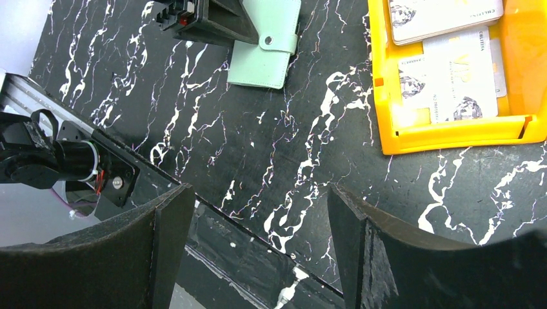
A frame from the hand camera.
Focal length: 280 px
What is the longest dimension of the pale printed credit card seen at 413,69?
~5.3 cm
